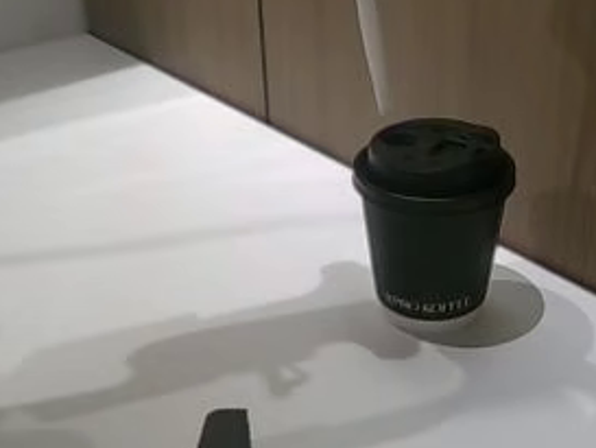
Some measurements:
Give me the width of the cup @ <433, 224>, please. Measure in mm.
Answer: 73
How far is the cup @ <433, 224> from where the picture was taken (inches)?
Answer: 18
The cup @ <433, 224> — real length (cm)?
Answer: 11
